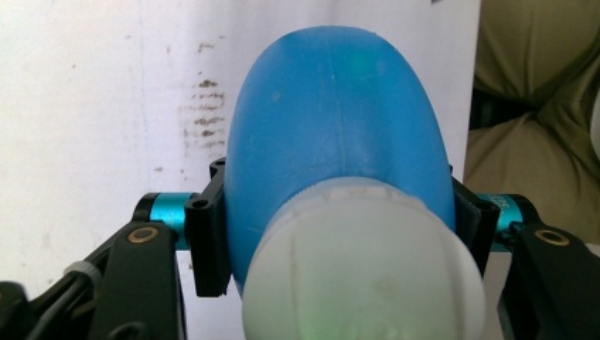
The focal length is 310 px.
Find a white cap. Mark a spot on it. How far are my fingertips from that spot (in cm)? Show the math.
Where the fingertips would meet: pixel (326, 190), depth ≈ 11.4 cm
White cap: pixel (362, 272), depth ≈ 5.6 cm
Ahead = object depth - fingertip depth = 5.6 - 11.4 = -5.8 cm
Right of the fingertips ≈ 0.2 cm
Down from the fingertips ≈ 1.1 cm
Straight-line distance = sqrt(ahead^2 + right^2 + down^2) = sqrt((-5.8)^2 + 0.2^2 + 1.1^2) = 5.9 cm
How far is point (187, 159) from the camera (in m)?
0.29
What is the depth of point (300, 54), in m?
0.09
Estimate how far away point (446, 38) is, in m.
0.27
